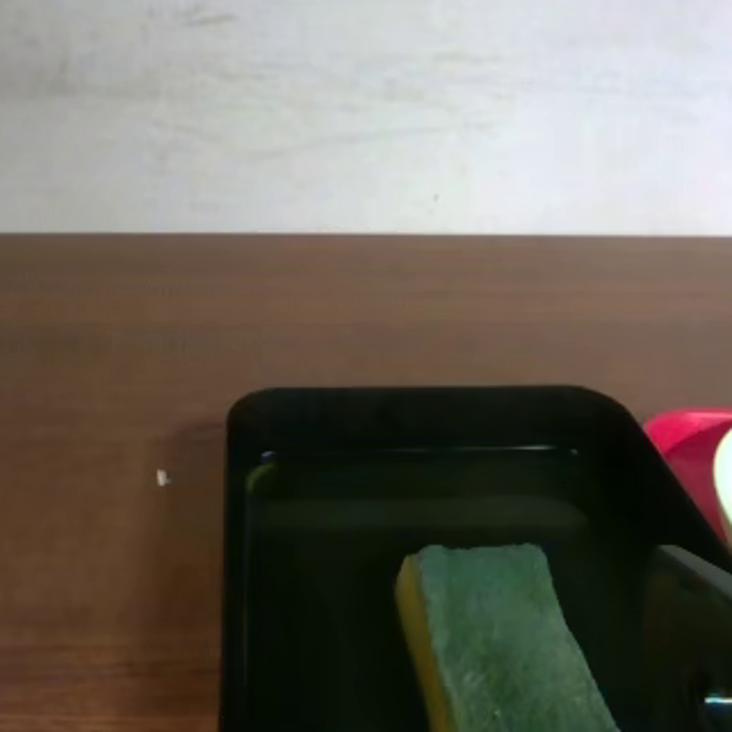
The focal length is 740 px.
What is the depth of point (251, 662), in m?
0.27
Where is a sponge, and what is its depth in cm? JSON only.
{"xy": [507, 639], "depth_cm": 25.0}
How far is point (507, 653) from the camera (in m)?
0.25
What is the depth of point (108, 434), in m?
0.39
